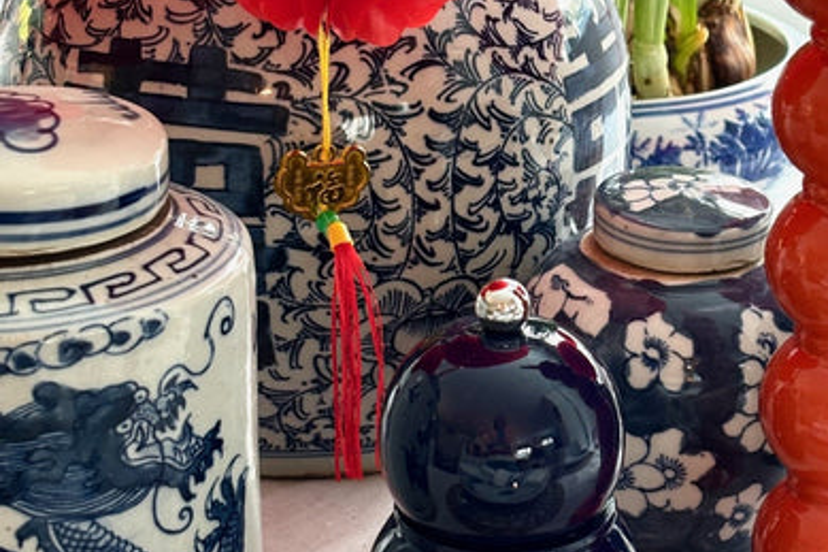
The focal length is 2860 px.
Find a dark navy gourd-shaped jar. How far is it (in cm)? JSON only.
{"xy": [503, 540], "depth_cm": 74.6}
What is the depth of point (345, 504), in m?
0.889
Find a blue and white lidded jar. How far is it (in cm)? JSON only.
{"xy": [677, 350], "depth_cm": 82.1}
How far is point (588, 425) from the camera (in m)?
0.745
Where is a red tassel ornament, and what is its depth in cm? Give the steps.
Location: (352, 282)
Endpoints: (322, 26), (360, 478)
Span in the image = √((360 − 322)² + (478 − 26)²) = 454 px
Physical span ≈ 13.3 cm
Depth = focal length × physical span / span in the image = 2860 × 13.3 / 454 = 83.8 cm
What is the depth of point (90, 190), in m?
0.721
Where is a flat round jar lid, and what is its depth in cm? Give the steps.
Location: (682, 220)
Endpoints: (594, 212), (767, 229)
Span in the image = √((767 − 594)² + (229 − 212)²) = 174 px
Physical span ≈ 5.1 cm
Depth = focal length × physical span / span in the image = 2860 × 5.1 / 174 = 83.8 cm
